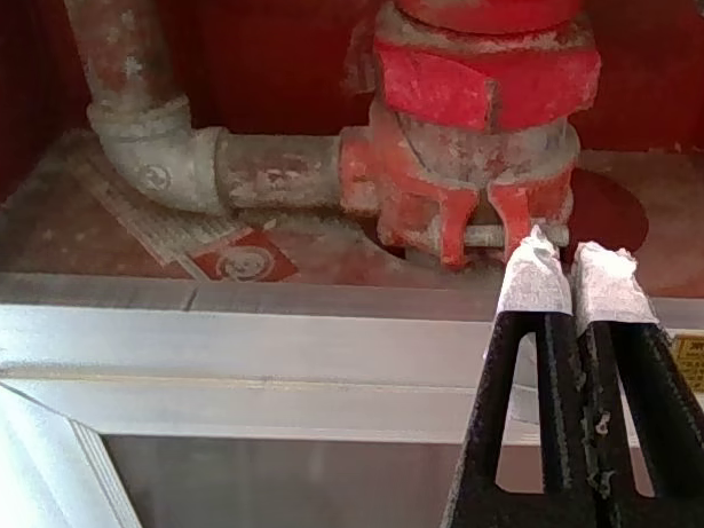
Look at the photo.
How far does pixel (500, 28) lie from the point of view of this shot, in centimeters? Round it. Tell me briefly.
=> About 26 centimetres from the camera.
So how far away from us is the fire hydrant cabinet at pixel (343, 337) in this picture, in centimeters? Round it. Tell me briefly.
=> It's roughly 30 centimetres from the lens.
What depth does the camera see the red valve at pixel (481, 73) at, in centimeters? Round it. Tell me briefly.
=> It's 27 centimetres away.
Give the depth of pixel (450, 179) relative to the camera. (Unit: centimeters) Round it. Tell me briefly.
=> Somewhere near 30 centimetres.
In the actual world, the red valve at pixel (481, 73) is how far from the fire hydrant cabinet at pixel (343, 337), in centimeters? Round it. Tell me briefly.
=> Just about 11 centimetres.
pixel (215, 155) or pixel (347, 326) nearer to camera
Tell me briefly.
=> Pixel (347, 326), by the look of it.
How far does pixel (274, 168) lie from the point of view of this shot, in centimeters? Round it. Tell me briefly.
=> I'd estimate 35 centimetres.
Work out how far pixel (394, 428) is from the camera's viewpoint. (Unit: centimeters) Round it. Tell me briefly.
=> It's 33 centimetres away.
